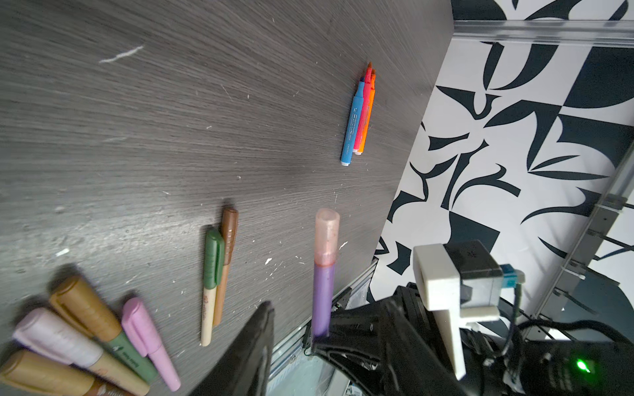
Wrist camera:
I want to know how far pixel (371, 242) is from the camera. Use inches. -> 27.0 inches
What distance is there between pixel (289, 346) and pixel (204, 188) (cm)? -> 39.0 centimeters
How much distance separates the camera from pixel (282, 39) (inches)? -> 7.9 inches
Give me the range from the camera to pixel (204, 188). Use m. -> 0.190 meters
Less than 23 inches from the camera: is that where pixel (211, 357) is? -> Yes
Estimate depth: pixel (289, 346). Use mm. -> 444 millimeters
